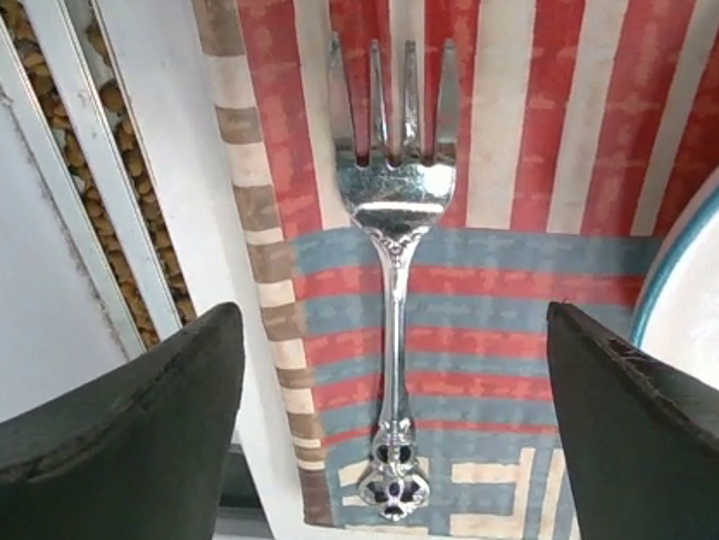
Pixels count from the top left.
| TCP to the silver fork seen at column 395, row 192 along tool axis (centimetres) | 2 |
